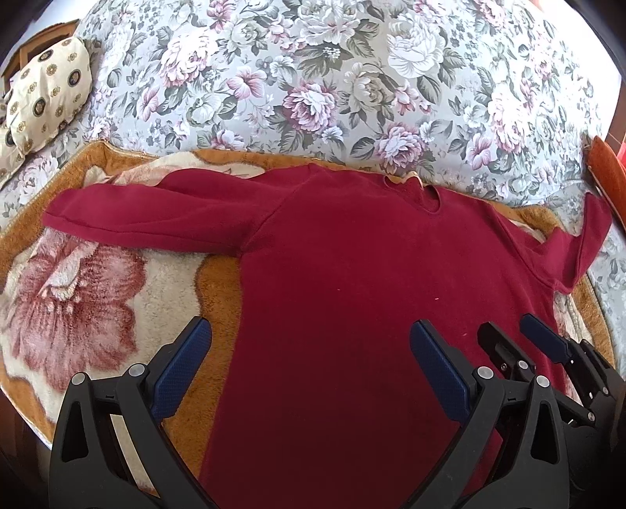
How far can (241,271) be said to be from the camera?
0.616 ft

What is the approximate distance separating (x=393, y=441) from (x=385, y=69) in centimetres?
45.1

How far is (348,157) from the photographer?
36.3 centimetres

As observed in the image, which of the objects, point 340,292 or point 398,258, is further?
point 398,258

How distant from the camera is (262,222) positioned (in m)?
0.21

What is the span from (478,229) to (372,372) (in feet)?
0.83

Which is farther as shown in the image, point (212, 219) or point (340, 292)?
point (212, 219)

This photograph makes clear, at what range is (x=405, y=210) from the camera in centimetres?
26.0

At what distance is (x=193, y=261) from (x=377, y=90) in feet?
1.14

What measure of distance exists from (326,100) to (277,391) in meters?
0.37

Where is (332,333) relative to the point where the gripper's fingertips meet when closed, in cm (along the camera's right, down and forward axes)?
(1.6, 2.0, 3.4)

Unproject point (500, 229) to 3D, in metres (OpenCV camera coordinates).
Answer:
(0.275, -0.039, 0.268)

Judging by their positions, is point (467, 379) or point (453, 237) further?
point (453, 237)

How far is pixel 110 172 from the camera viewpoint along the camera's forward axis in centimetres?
33.6

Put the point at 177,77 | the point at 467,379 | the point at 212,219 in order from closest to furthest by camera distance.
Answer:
the point at 467,379
the point at 212,219
the point at 177,77

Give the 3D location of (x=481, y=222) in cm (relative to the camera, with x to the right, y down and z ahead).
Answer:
(24.9, -4.9, 28.4)

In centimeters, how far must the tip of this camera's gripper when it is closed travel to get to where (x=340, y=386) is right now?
5.6

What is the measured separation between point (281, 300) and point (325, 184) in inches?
6.22

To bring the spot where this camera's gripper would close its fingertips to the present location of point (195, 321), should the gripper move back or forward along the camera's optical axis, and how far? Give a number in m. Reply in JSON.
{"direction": "back", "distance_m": 0.028}

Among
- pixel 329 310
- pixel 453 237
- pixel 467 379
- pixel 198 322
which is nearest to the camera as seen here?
pixel 467 379

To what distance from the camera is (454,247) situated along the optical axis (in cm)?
24.0

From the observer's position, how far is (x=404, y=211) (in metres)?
0.26

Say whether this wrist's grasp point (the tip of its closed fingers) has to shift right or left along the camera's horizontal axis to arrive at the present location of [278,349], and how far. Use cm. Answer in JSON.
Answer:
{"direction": "left", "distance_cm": 2.1}

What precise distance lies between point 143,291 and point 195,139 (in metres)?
0.30

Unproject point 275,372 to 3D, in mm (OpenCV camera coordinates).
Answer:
(-23, 76, 145)

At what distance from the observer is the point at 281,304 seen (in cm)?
17.2

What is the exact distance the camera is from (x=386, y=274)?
200mm
